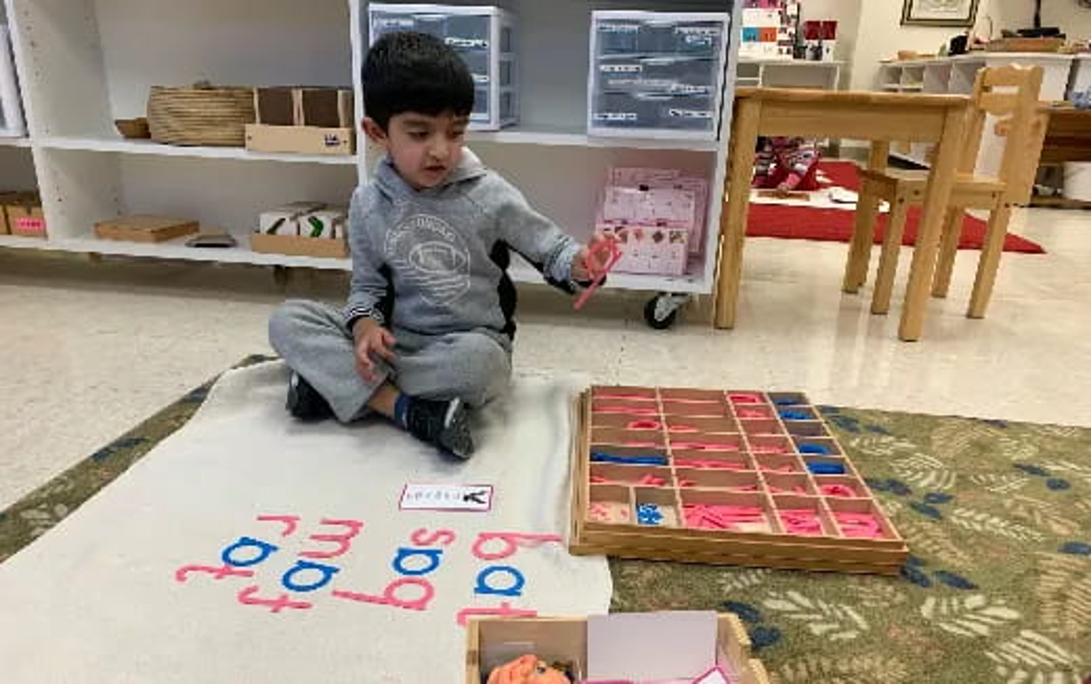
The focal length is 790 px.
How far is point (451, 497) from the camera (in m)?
1.02
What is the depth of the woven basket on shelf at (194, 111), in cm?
191.3
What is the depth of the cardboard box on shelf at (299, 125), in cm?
186.0
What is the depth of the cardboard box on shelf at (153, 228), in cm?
202.1
